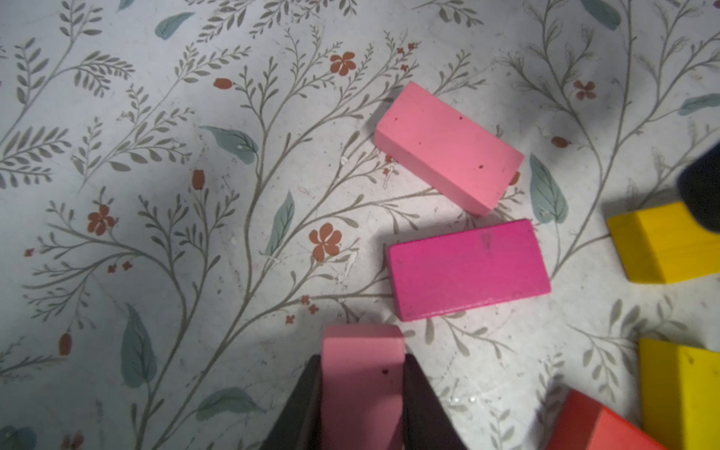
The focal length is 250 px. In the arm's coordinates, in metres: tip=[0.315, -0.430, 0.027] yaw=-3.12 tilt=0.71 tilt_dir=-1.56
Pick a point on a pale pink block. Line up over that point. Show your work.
Pale pink block: pixel (362, 389)
Where the gripper would land: (359, 367)
Error right in the picture ≈ 0.001 m
Error up in the picture ≈ -0.002 m
Picture right, in the arm's axes = (cos(yaw), sin(yaw)) = (cos(-3.12), sin(-3.12)) = (-1.000, -0.022)
Picture up, in the arm's axes = (-sin(yaw), cos(yaw)) = (0.022, -1.000)
Move = error right × picture right + error up × picture up = 0.001 × (-1.000, -0.022) + (-0.002) × (0.022, -1.000) = (-0.001, 0.002) m
New position = tip + move = (0.315, -0.430) + (-0.001, 0.002) = (0.314, -0.428) m
Distance to move = √((-0.001)² + 0.002²) = 0.002 m
Already lined up (within 0.02 m)? 0.002 < 0.02, so yes
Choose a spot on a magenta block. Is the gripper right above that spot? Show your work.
Magenta block: pixel (467, 269)
Where the gripper would land: (359, 367)
Error right in the picture ≈ 0.043 m
Error up in the picture ≈ 0.034 m
Picture right, in the arm's axes = (cos(yaw), sin(yaw)) = (cos(-3.12), sin(-3.12)) = (-1.000, -0.022)
Picture up, in the arm's axes = (-sin(yaw), cos(yaw)) = (0.022, -1.000)
Move = error right × picture right + error up × picture up = 0.043 × (-1.000, -0.022) + 0.034 × (0.022, -1.000) = (-0.042, -0.035) m
New position = tip + move = (0.315, -0.430) + (-0.042, -0.035) = (0.273, -0.465) m
Distance to move = √((-0.042)² + (-0.035)²) = 0.055 m
Lined up (within 0.02 m)? 0.055 ≥ 0.02, so no
